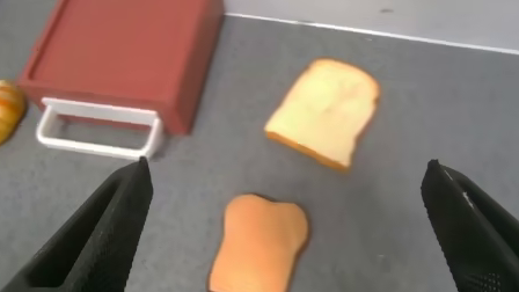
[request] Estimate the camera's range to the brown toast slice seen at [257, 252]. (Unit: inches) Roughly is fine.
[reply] 16
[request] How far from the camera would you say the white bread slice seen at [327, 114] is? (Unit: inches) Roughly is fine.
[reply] 18
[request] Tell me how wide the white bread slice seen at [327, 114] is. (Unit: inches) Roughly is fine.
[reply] 4
